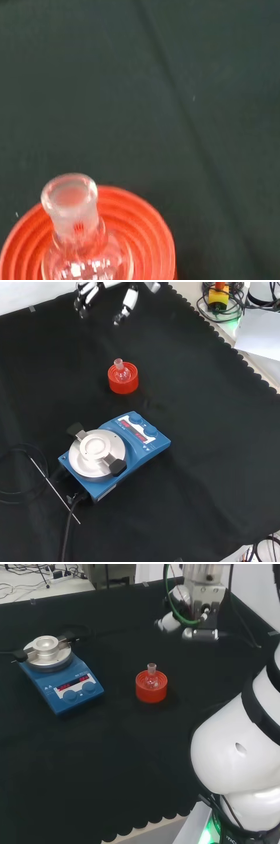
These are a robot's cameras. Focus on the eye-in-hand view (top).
<question>Which is nearer in depth, pixel <65, 165> or pixel <17, 267>?</question>
<answer>pixel <17, 267></answer>
<question>Which is nearer in depth, pixel <248, 133> or the flask at <85, 268>?</question>
<answer>the flask at <85, 268></answer>
<question>Which is nearer in depth, pixel <245, 134> or the stand at <153, 240>?</question>
<answer>the stand at <153, 240></answer>
<question>Which is nearer in depth, pixel <40, 123> or pixel <38, 268>?</question>
<answer>pixel <38, 268></answer>
